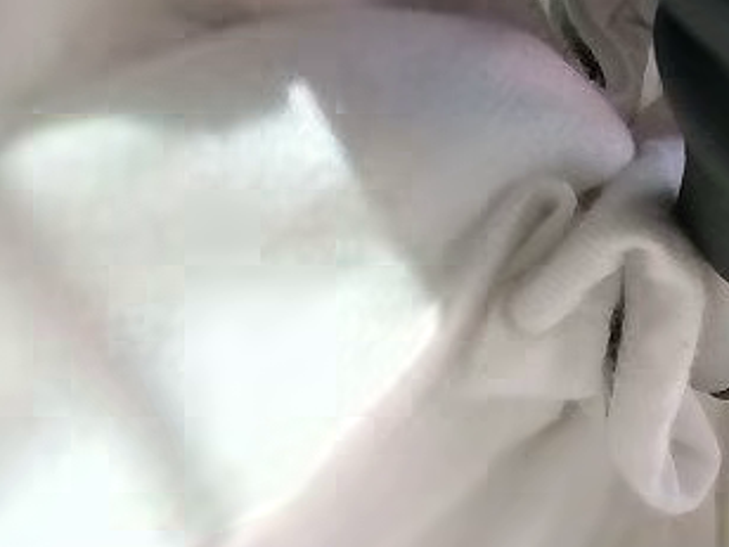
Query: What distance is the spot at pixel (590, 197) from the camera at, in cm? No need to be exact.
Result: approx. 8 cm
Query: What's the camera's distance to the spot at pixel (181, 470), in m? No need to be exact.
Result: approx. 0.08 m
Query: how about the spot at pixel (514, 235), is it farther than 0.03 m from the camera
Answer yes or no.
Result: yes
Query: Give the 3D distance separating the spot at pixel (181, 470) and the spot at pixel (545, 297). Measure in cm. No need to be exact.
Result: approx. 4 cm
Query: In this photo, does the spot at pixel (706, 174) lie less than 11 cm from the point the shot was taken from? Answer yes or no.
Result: yes
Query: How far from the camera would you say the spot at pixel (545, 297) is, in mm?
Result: approx. 75 mm
